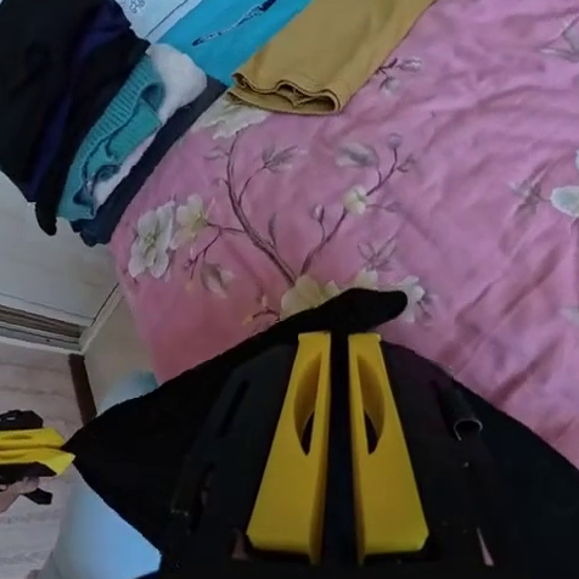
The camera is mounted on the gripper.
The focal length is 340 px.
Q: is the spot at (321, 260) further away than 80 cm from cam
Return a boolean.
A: False
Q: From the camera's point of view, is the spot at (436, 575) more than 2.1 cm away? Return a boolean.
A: True
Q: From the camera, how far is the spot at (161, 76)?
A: ~47.6 cm.
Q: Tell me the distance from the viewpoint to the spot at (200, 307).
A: ~41.5 cm.
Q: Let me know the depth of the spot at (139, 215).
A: ~55.6 cm.
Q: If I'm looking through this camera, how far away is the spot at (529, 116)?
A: ~28.0 cm.
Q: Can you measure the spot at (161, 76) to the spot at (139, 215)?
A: ~22.9 cm.
